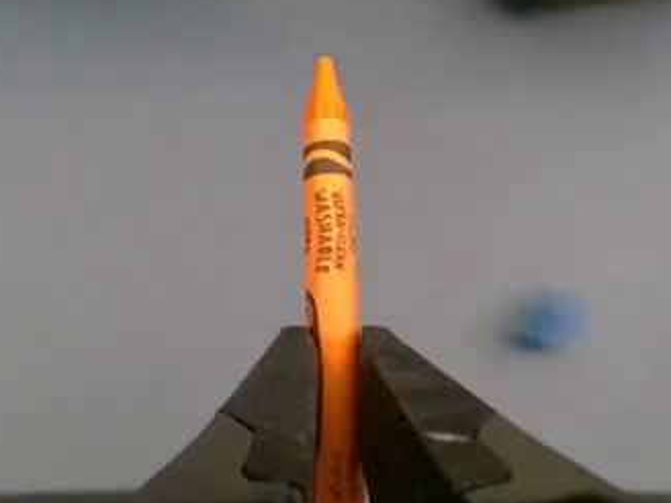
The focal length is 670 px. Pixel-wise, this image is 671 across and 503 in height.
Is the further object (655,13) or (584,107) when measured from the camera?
(655,13)

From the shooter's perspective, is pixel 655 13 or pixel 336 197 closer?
pixel 336 197

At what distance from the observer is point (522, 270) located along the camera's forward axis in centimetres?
23.9

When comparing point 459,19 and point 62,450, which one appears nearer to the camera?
point 62,450

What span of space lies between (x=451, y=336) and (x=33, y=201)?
138 mm

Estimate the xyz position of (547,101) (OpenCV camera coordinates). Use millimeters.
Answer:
(82, -59, 269)

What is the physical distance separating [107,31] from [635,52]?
0.713 ft

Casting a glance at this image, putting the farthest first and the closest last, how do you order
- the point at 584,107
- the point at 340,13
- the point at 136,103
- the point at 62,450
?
the point at 584,107 → the point at 340,13 → the point at 136,103 → the point at 62,450

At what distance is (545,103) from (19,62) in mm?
194

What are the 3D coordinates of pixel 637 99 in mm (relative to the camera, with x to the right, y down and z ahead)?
(123, -63, 285)

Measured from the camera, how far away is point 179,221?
205 mm

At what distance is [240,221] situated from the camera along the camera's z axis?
211 millimetres

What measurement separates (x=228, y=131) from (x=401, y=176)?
6.2 cm

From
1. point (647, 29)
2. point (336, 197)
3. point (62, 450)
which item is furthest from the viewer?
point (647, 29)

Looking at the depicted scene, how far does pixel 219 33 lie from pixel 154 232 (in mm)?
79

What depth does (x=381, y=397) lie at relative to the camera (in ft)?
0.283

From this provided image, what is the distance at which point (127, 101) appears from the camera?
0.213 m

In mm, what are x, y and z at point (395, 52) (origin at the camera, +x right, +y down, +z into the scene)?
(22, -75, 254)

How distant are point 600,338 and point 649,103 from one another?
10.9 cm

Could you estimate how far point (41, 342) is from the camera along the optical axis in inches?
7.10

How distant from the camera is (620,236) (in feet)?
0.846

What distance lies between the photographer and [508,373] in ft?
0.734

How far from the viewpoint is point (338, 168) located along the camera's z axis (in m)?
0.115
